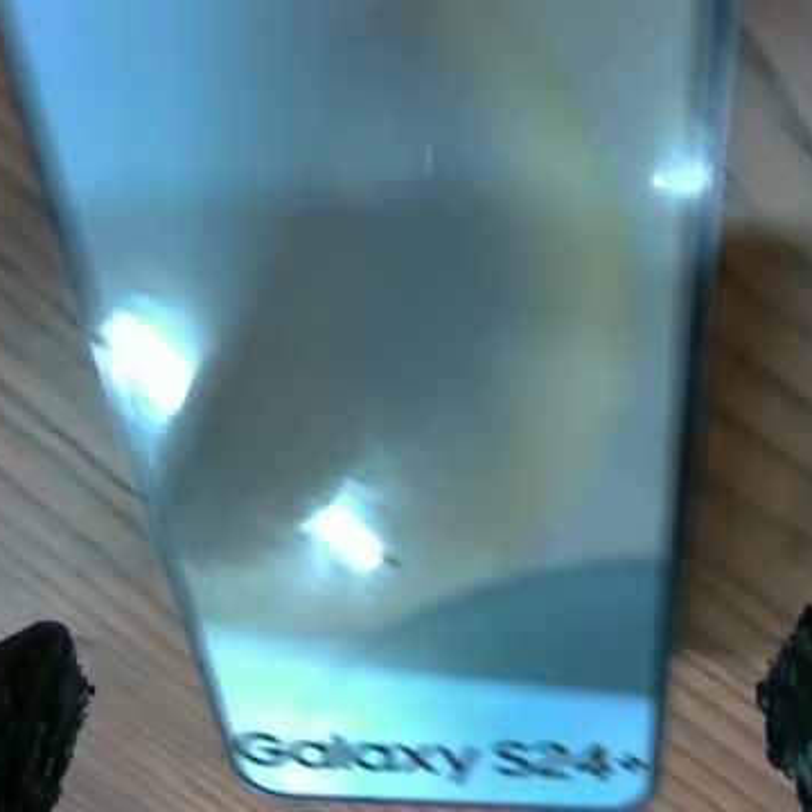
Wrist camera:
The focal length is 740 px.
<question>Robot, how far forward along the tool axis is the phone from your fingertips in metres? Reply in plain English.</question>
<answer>0.01 m forward.</answer>
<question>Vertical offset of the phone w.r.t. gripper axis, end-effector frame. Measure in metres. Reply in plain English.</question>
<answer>Jog 0.06 m up.</answer>
